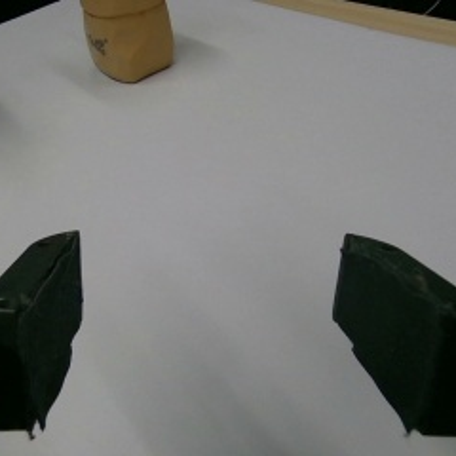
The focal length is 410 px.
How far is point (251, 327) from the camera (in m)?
0.189
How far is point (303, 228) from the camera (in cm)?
22.4
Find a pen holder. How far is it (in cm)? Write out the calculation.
Location: (128, 25)
Endpoints: (88, 40), (171, 40)
Size in pixels = 171 - 88 = 83 px
Actual size ≈ 7.4 cm
Distance = focal length × actual size / size in pixels = 410 × 7.4 / 83 = 36.6 cm
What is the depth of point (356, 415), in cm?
15.7
